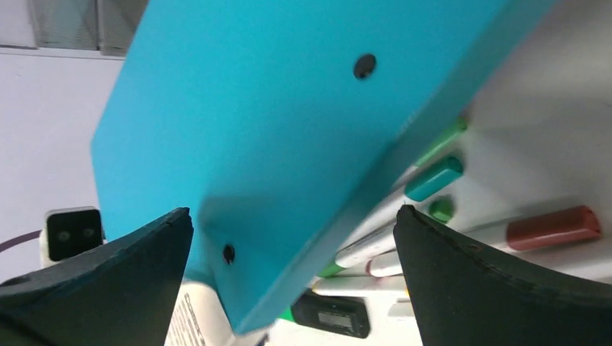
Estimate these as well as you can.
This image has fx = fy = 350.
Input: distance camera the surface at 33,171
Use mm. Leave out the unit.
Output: 575
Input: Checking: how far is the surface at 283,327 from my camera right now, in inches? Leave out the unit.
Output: 13.1
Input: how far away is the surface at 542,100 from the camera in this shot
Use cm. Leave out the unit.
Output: 14.4
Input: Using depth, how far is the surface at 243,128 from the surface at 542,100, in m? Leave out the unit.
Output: 0.123
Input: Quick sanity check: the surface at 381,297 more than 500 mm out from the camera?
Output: no
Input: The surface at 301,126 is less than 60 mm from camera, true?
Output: no
